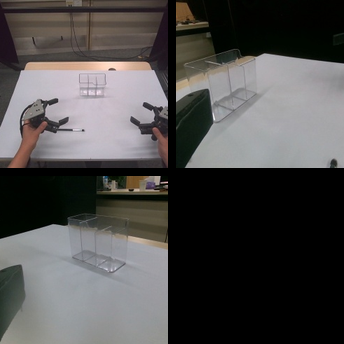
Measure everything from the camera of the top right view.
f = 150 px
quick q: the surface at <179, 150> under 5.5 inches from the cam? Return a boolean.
True
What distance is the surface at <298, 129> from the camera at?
9.9 inches.
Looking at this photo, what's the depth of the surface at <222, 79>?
10.2 inches.
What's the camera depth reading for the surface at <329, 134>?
9.2 inches.
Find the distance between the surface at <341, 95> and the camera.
13.3 inches.
